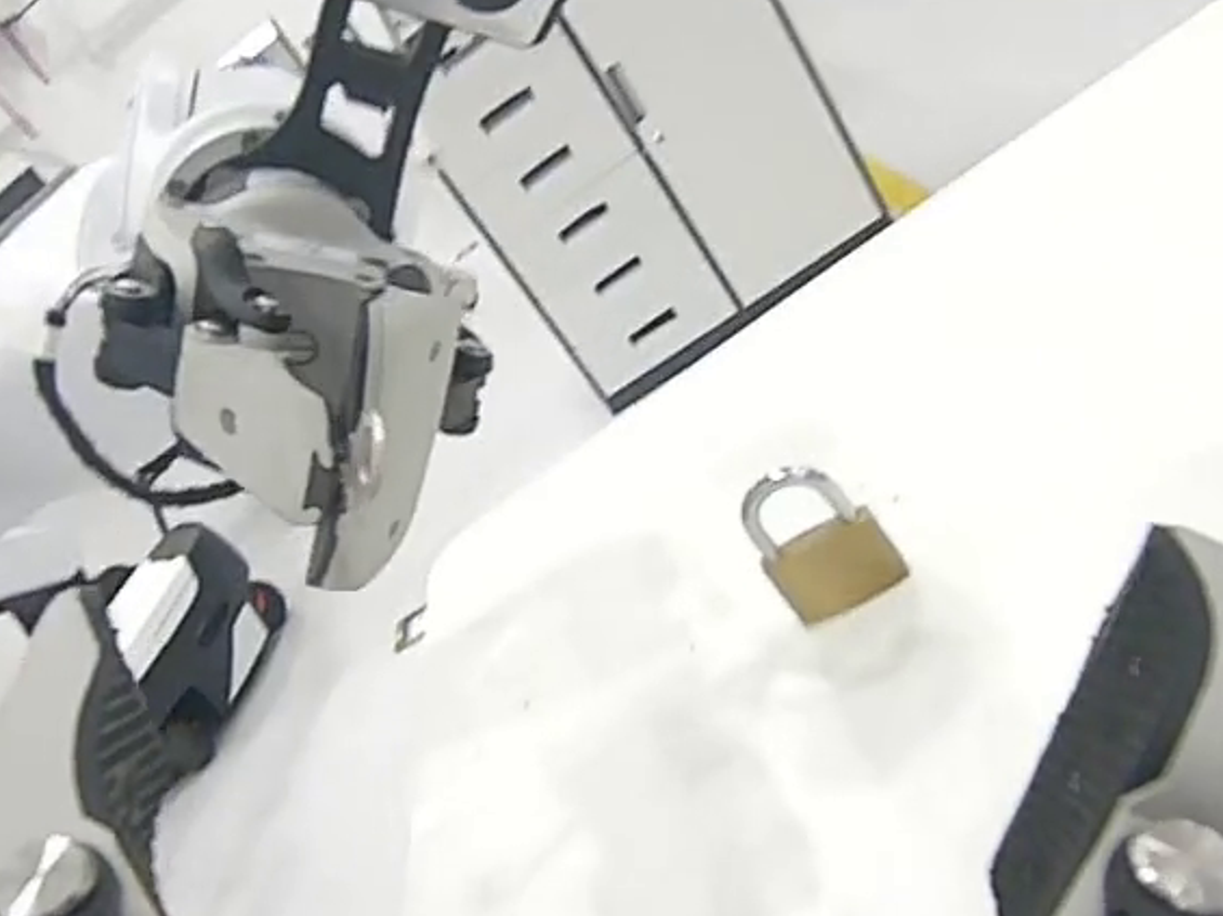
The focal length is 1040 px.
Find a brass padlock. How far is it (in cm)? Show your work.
Pixel: (834, 564)
Endpoints: (767, 572), (863, 509)
Apparent size = √((863 - 767)² + (572 - 509)²) = 115 px
True size ≈ 4.1 cm
Depth = focal length · true size / apparent size = 1040 · 4.1 / 115 = 37.1 cm
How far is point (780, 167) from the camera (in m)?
2.065
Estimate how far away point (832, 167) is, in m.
2.082
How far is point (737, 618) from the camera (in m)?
0.419
